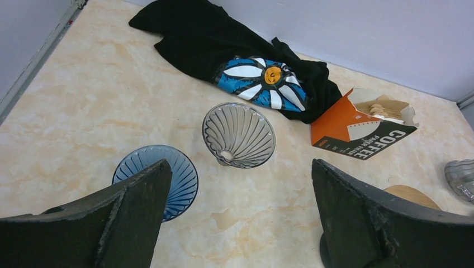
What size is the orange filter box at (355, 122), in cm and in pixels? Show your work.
Actual span ≈ 14.6 cm
Opposite edges: (324, 113), (405, 136)
Span in pixels = sqrt((405 - 324)^2 + (136 - 113)^2) = 84 px
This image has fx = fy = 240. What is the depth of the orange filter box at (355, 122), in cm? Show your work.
Depth = focal length * actual span / span in pixels = 240 * 14.6 / 84 = 41.7 cm
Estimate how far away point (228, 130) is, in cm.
38.9
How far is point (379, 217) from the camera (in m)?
0.076
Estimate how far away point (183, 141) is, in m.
0.406
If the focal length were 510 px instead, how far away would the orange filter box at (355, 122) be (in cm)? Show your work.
Depth = focal length * actual span / span in pixels = 510 * 14.6 / 84 = 88.6 cm
